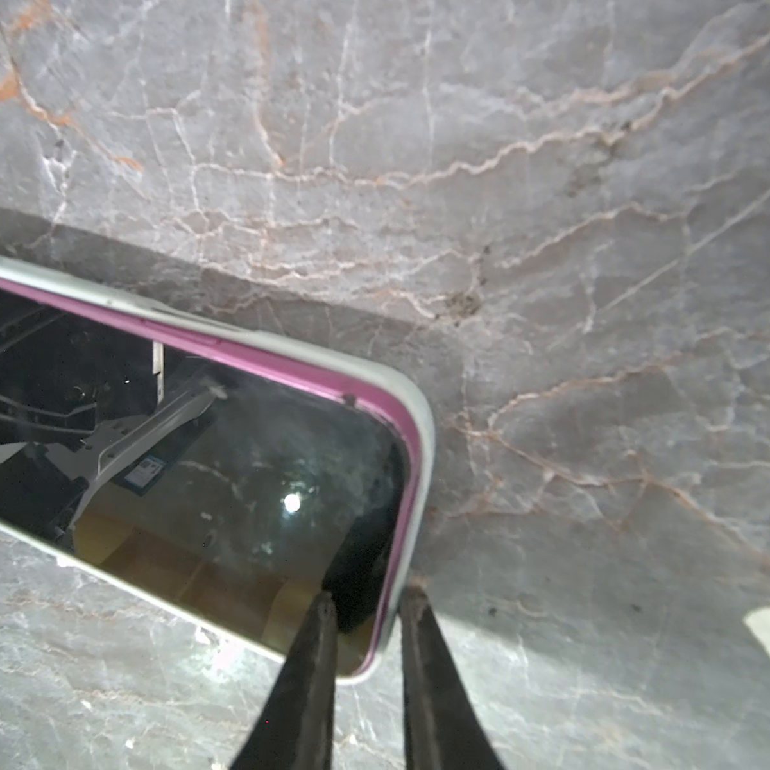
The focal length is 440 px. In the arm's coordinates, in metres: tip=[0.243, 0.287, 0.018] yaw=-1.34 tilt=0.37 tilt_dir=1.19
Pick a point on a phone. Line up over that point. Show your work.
Phone: pixel (208, 458)
Spot straight below the gripper: (363, 617)
Gap right in the picture ≈ -0.037 m
Gap up in the picture ≈ 0.029 m
Picture right, in the arm's axes = (cos(yaw), sin(yaw)) = (cos(-1.34), sin(-1.34)) = (0.229, -0.973)
Picture up, in the arm's axes = (-sin(yaw), cos(yaw)) = (0.973, 0.229)
Move = gap right × picture right + gap up × picture up = -0.037 × (0.229, -0.973) + 0.029 × (0.973, 0.229) = (0.020, 0.043) m
Goal = tip + move = (0.243, 0.287) + (0.020, 0.043) = (0.263, 0.330) m
Distance to move = √(0.020² + 0.043²) = 0.047 m
Lined up to begin with (within 0.02 m)? 0.047 ≥ 0.02, so no
